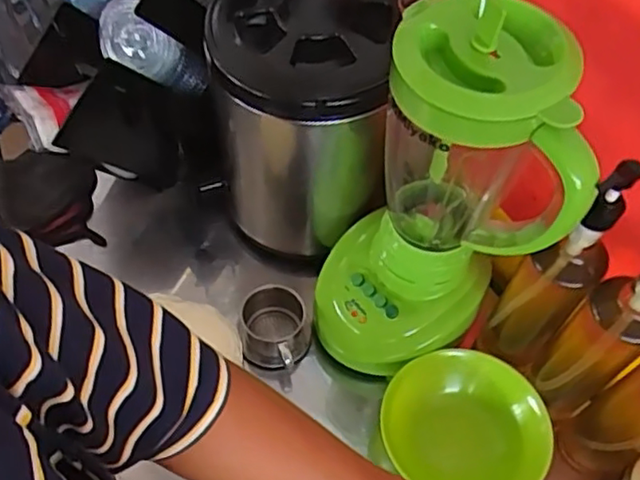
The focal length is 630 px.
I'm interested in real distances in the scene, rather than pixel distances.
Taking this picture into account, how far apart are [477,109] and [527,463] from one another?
359 mm

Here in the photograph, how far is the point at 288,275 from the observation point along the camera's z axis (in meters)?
0.82

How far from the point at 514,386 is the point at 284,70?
40.0cm

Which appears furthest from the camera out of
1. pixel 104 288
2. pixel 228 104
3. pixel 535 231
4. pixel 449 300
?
pixel 228 104

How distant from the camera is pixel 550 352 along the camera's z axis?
2.166 feet

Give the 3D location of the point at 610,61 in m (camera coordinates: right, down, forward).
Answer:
(0.246, -0.146, 0.588)

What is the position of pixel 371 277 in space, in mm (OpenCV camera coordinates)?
(54, 47, 705)

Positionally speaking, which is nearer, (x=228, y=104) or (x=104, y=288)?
(x=104, y=288)

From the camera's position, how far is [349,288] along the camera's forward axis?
0.72m

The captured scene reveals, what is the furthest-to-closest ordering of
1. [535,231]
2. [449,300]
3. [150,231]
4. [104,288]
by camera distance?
[150,231] > [449,300] > [535,231] > [104,288]

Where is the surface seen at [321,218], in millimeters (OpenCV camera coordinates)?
(-1, -21, 769)

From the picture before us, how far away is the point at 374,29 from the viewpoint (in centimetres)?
67.0

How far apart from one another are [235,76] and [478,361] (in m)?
0.39

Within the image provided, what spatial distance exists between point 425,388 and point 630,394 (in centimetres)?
20.4

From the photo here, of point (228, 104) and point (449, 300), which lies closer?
point (449, 300)

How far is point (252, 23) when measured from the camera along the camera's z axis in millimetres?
662

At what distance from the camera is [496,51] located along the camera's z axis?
0.50 meters

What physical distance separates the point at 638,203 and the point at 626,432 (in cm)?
21.1

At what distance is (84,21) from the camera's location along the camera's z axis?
0.75 m

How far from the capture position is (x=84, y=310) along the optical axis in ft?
1.04

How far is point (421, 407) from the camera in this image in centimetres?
69.7

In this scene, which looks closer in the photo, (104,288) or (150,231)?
(104,288)

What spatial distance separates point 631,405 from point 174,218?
2.027ft
